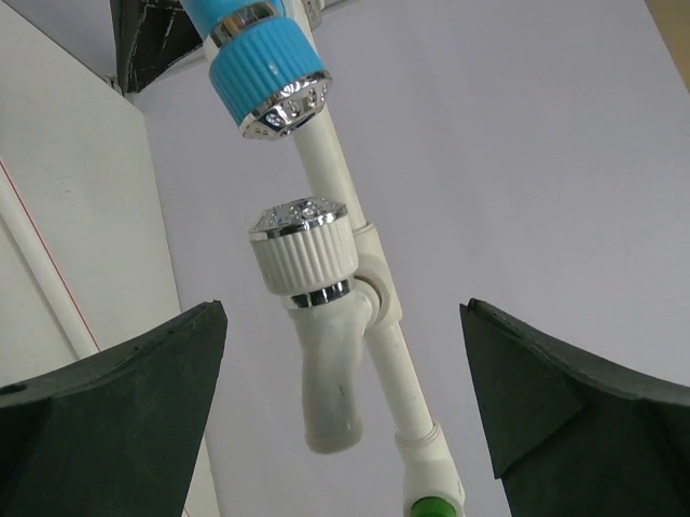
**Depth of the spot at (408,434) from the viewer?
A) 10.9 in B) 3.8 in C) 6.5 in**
A) 10.9 in

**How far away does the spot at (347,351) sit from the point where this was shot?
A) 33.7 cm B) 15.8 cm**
B) 15.8 cm

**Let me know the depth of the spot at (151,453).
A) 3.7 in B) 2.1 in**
A) 3.7 in

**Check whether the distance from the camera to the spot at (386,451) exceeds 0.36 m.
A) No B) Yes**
B) Yes

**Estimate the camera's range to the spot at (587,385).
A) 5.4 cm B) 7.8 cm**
B) 7.8 cm

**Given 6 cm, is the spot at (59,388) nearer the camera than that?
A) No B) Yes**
A) No

